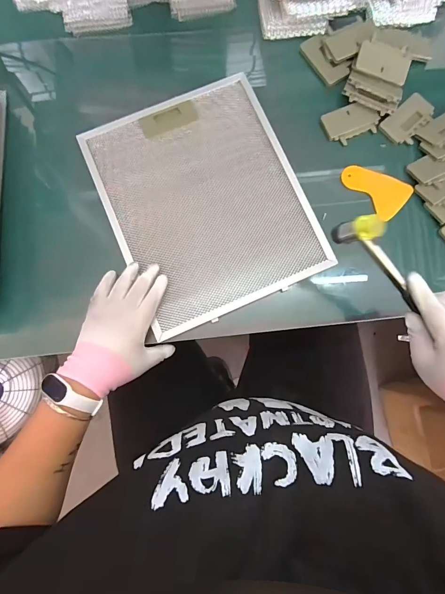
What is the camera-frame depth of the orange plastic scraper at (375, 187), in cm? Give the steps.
Opposite edges: (346, 166), (398, 211)
Physical span across the view ~ 10.4 cm
Span in the image = sqrt((398 - 346)**2 + (211 - 166)**2) = 69 px
Focal length ~ 320 px
Depth = focal length * physical span / span in the image = 320 * 10.4 / 69 = 48.2 cm
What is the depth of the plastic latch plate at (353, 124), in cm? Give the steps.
Opposite edges: (325, 134), (377, 112)
Physical span across the view ~ 8.7 cm
Span in the image = sqrt((377 - 325)**2 + (134 - 112)**2) = 56 px
Depth = focal length * physical span / span in the image = 320 * 8.7 / 56 = 49.7 cm
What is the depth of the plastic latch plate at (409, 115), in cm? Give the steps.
Opposite edges: (426, 100), (390, 140)
Physical span across the view ~ 8.4 cm
Span in the image = sqrt((426 - 390)**2 + (140 - 100)**2) = 54 px
Depth = focal length * physical span / span in the image = 320 * 8.4 / 54 = 49.8 cm
